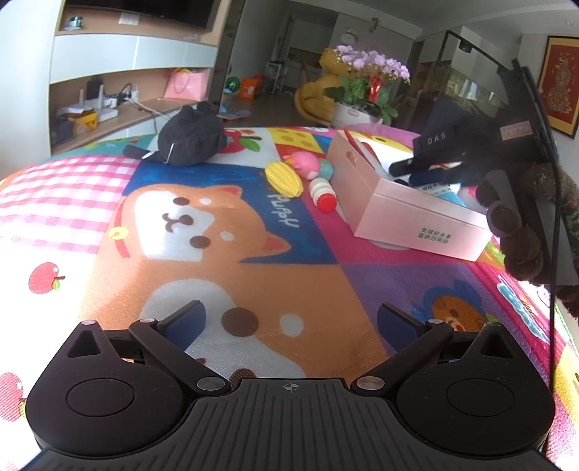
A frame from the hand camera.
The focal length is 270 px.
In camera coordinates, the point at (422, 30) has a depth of 364.9 centimetres.
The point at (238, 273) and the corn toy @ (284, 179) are 14.4 centimetres apart.
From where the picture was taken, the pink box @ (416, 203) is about 26.1 centimetres away.
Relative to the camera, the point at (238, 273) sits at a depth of 19.8 centimetres.
